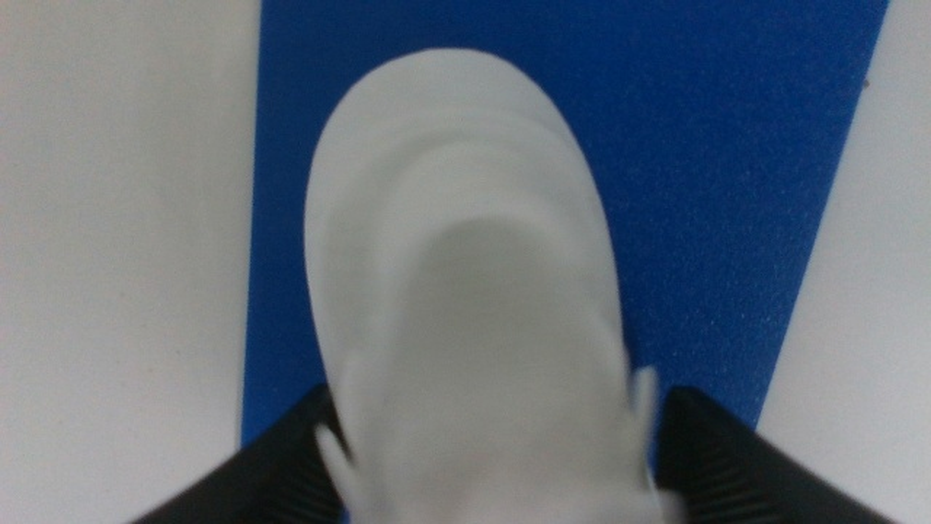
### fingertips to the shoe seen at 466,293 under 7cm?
yep

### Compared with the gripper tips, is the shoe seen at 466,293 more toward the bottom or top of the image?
top

